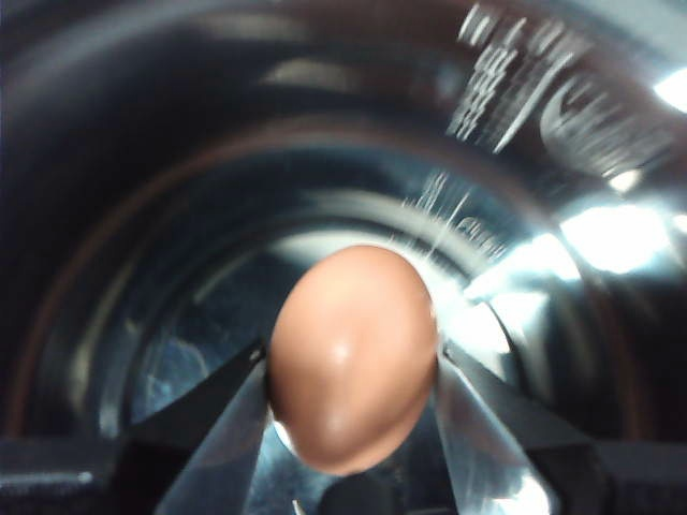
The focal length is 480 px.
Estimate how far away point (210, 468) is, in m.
0.087
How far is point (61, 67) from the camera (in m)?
0.117
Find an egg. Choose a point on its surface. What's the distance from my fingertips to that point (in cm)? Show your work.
Where the fingertips would meet: pixel (351, 349), depth: about 13.4 cm
Egg: pixel (351, 362), depth: about 10.2 cm
Ahead = object depth - fingertip depth = 10.2 - 13.4 = -3.2 cm
Right of the fingertips: about 0.0 cm
Down from the fingertips: about -0.3 cm
Straight-line distance = sqrt(ahead^2 + right^2 + down^2) = sqrt((-3.2)^2 + 0.0^2 + (-0.3)^2) = 3.2 cm
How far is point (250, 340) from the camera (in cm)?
19.4
